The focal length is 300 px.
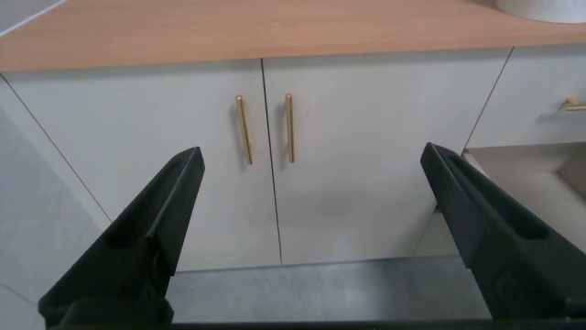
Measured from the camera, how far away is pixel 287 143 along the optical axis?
52.3cm

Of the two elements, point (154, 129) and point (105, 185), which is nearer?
point (154, 129)

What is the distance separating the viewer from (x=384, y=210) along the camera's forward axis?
732mm

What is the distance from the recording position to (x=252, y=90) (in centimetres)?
47.2

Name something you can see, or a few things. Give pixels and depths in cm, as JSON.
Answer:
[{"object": "cabinet doors", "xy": [367, 165], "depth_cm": 61.6}]

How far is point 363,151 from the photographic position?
587mm

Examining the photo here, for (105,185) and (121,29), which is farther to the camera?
(105,185)

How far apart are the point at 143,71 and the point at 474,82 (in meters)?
0.533

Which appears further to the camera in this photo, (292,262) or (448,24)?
(292,262)

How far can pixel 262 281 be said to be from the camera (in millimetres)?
957

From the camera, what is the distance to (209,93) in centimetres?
46.8

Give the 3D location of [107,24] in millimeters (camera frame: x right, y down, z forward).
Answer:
(-308, -241, 494)

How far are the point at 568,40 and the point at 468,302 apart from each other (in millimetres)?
759

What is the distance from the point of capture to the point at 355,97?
498 mm

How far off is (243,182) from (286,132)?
0.156 m

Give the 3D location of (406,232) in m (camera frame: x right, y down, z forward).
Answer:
(0.316, 0.177, 0.812)

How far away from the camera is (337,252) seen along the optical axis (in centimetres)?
86.0

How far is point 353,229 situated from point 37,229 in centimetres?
67.5
